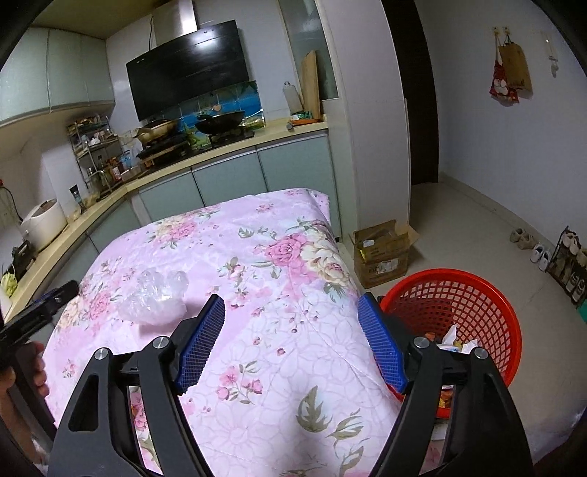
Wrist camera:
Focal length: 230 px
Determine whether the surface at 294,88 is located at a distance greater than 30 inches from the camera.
Yes.
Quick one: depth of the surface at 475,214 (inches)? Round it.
The surface at 475,214 sits about 55 inches away.
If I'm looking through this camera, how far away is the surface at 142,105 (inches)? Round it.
It's about 44 inches away.
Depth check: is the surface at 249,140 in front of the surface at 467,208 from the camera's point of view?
Yes.
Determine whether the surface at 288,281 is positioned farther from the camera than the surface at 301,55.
No.
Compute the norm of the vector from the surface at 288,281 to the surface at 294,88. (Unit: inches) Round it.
Just about 60 inches.
